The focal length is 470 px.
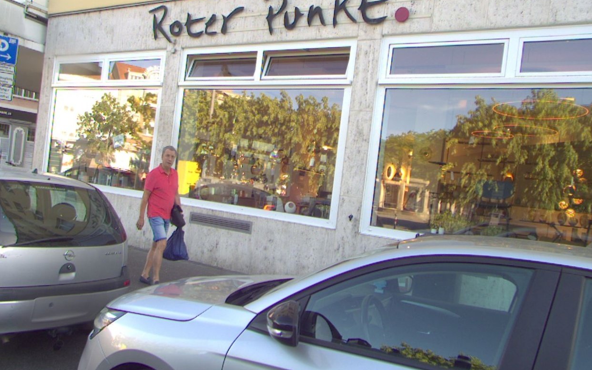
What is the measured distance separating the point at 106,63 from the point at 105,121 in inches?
93.0

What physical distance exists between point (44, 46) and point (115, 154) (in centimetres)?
298

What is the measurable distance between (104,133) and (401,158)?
1195cm

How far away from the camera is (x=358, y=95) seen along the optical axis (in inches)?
258

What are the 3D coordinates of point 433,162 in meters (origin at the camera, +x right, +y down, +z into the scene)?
(3.26, -0.52, 11.39)

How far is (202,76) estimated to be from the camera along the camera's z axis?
341 inches

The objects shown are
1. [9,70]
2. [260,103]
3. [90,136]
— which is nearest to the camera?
[9,70]

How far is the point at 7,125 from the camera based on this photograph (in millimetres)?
24950

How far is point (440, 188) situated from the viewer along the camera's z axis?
452 inches

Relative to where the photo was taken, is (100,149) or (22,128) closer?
(100,149)

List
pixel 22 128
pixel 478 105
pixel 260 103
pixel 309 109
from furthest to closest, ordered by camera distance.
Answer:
pixel 22 128, pixel 260 103, pixel 309 109, pixel 478 105

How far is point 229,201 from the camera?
7.78 meters

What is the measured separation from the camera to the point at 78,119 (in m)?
10.6

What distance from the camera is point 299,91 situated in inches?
286

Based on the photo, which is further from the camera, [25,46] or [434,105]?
[434,105]

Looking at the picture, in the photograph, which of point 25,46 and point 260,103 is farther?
point 260,103

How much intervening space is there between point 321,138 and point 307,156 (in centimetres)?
98

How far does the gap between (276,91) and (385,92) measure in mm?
1879

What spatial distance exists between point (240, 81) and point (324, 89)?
150cm

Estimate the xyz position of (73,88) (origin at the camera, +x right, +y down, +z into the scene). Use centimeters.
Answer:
(-457, -191, 954)

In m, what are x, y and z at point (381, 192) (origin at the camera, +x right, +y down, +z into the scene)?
(1.22, 0.11, 6.83)

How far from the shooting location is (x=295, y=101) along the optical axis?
47.2ft

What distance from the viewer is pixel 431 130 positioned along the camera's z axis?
1151 centimetres
